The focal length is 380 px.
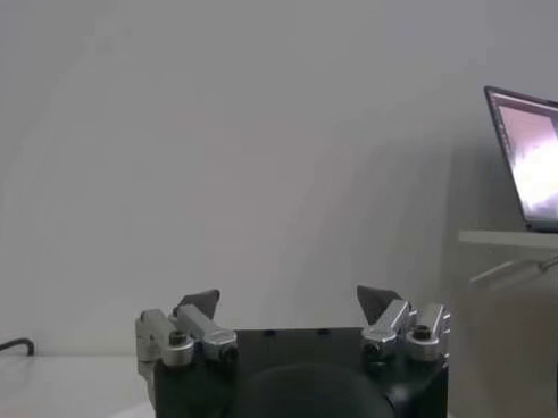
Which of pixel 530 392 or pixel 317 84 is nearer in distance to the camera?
pixel 317 84

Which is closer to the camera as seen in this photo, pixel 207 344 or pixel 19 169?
pixel 207 344

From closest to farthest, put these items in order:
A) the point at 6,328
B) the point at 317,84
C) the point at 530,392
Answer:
the point at 6,328 < the point at 317,84 < the point at 530,392

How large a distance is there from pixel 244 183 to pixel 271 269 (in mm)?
143

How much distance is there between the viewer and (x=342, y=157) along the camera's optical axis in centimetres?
63.4

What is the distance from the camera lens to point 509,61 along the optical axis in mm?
733

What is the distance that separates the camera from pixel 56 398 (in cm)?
38.5

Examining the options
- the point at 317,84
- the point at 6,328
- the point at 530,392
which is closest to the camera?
the point at 6,328

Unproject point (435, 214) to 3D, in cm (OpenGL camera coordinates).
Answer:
(28.5, -0.9, -67.8)

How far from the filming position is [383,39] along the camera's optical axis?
659 millimetres

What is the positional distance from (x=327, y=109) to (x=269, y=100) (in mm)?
100

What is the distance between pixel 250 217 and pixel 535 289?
587 mm

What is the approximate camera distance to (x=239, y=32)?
58.9cm

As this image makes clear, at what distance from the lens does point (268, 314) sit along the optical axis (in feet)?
1.94

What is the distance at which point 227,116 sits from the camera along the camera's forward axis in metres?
0.58

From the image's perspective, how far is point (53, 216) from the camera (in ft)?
1.70

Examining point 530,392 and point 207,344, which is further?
point 530,392

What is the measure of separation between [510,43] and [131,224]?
778 mm

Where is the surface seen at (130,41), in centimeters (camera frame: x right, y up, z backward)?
(-21.6, 24.3, -54.4)

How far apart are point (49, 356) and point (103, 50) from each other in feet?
1.41

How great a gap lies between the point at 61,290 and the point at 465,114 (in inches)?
29.10

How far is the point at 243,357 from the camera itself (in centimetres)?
14.6

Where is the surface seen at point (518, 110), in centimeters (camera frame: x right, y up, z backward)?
(40.7, 16.6, -63.1)
